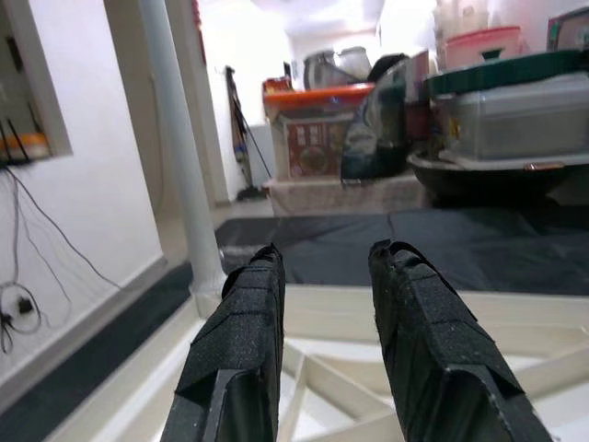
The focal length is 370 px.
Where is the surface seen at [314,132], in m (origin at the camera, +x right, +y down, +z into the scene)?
(0.068, -0.259, 1.146)

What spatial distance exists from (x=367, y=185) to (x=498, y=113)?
0.46 m

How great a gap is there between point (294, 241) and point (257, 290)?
0.64 metres

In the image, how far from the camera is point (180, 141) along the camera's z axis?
40.2 centimetres

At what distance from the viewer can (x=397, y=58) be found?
1132mm

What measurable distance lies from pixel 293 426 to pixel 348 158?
0.91 m

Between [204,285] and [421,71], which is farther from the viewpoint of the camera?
[421,71]

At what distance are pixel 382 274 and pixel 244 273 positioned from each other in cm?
3.3

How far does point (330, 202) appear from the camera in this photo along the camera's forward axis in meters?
1.15

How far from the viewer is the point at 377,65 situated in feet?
3.85

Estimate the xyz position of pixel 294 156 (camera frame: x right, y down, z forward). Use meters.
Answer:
(0.005, -0.192, 1.188)

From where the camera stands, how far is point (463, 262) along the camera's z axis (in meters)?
0.54

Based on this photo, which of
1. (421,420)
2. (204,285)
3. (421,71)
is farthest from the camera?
(421,71)

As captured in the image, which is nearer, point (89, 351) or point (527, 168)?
point (89, 351)

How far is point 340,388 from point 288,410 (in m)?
0.04

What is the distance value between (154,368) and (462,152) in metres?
0.74

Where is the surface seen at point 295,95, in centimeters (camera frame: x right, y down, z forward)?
(1.1, -36.6, 112.6)

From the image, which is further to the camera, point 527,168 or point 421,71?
point 421,71

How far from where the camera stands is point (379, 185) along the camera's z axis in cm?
109.6

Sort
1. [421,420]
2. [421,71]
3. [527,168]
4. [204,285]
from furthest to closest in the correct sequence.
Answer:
[421,71] > [527,168] > [204,285] > [421,420]

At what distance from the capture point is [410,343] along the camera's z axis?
69 mm

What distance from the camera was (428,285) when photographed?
0.245 feet

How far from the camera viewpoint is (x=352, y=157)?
43.65 inches
